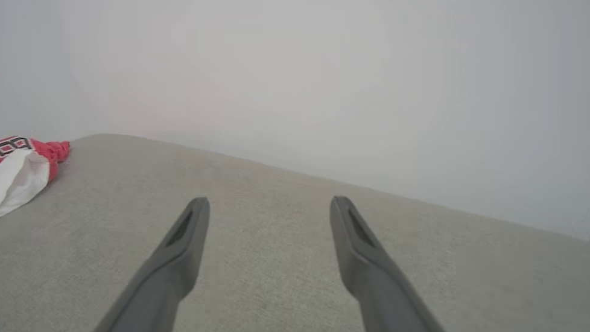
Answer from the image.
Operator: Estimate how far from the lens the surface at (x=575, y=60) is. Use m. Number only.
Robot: 0.446
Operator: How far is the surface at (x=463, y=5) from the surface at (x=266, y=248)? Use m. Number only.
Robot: 0.445
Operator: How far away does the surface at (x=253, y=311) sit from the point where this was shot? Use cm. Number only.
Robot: 26.5
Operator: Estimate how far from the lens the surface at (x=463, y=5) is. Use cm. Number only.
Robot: 45.1
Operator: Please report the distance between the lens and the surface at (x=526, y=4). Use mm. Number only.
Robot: 432
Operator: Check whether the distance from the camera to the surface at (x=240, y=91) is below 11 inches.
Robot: no
